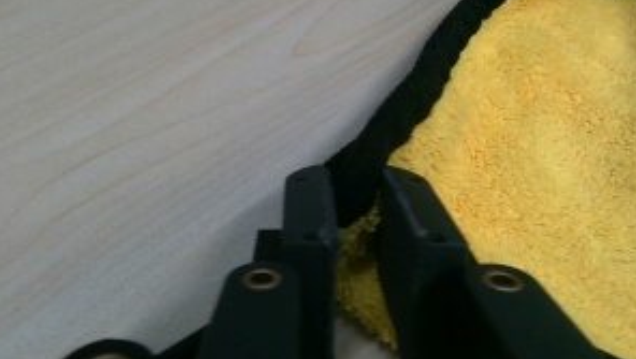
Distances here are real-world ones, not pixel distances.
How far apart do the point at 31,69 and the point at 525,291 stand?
0.462 ft

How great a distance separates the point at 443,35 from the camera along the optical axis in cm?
14.8

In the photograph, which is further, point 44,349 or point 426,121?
point 426,121

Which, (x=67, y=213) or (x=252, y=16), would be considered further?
(x=252, y=16)

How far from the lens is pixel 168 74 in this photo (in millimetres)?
139

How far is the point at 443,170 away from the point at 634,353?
5.3 centimetres

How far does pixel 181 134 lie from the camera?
12.9 cm

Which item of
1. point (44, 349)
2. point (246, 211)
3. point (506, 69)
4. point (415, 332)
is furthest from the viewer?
point (506, 69)

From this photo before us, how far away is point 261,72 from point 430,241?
3.50 inches

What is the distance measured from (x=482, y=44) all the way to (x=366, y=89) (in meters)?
0.042

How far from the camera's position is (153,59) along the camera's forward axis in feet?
0.463

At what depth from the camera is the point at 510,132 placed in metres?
0.126

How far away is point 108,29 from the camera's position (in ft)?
0.478

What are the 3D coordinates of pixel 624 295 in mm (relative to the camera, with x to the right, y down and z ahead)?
(64, 24, 98)

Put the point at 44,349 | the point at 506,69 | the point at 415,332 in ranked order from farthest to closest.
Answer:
the point at 506,69 > the point at 44,349 > the point at 415,332

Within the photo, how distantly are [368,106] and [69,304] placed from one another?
3.71 inches

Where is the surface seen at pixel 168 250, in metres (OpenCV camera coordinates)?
(-0.036, 0.017, 0.112)

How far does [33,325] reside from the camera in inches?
3.95

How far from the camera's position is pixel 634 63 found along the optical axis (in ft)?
0.497

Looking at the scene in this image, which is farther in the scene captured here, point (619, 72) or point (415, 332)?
point (619, 72)

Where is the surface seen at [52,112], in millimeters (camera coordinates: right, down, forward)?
(-74, -19, 128)

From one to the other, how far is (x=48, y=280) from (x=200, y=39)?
0.083 m

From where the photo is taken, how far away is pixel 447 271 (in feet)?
0.244
